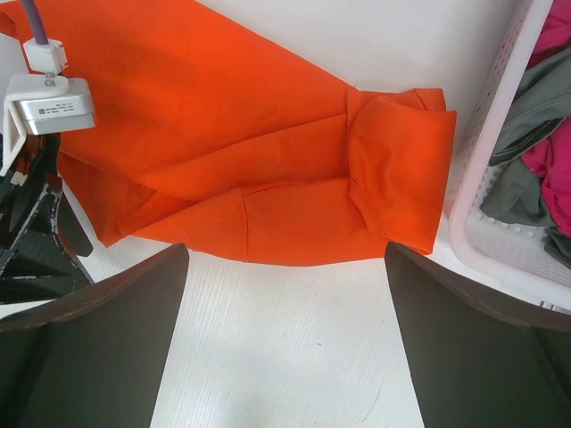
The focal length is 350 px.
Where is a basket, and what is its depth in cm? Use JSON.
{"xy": [486, 223], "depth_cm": 37.5}
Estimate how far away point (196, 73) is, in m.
0.346
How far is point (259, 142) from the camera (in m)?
0.340
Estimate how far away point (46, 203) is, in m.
0.237
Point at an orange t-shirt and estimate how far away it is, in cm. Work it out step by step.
Pixel: (268, 152)
Edges: (223, 257), (249, 30)
Apparent size = √((249 − 223)² + (257 − 30)²) = 228 px
Physical size ≈ 22.6 cm
Depth = focal length × physical size ÷ apparent size = 350 × 22.6 ÷ 228 = 34.7 cm
